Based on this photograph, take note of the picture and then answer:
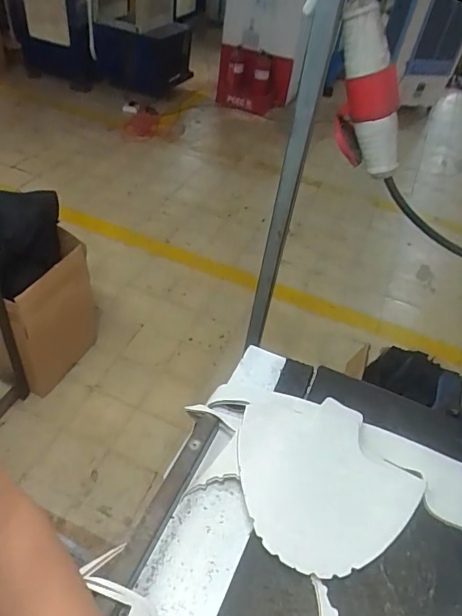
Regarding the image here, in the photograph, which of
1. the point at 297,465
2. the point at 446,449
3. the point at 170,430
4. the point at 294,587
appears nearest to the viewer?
the point at 294,587

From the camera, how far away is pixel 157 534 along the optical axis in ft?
1.819

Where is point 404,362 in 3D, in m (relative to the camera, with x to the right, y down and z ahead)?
(0.572, 0.182, 1.567)

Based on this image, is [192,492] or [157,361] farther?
[157,361]

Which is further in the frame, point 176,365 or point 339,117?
point 176,365

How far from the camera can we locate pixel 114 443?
66.34 inches

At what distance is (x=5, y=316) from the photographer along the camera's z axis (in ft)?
4.751

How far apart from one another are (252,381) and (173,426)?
1.099 m

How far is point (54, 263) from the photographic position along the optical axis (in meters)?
1.539

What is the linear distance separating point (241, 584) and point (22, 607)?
245mm

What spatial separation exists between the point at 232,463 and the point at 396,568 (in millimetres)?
221

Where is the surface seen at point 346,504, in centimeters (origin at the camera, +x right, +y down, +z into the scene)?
(13.4, 22.9, 55.1)

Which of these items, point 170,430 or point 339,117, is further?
point 170,430

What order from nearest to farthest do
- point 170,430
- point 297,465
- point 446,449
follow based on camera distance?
point 297,465 → point 446,449 → point 170,430

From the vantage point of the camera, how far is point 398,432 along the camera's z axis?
2.177 ft

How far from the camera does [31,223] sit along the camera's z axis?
4.331 feet

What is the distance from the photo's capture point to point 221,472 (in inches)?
24.03

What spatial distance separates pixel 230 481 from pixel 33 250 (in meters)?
1.140

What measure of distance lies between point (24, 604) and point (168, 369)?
1.552 meters

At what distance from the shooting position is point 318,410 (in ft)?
2.184

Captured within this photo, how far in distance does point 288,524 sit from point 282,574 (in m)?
0.052

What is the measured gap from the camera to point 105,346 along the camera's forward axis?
2010 millimetres

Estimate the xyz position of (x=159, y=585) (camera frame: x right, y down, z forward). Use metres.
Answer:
(-0.080, 0.308, 0.518)
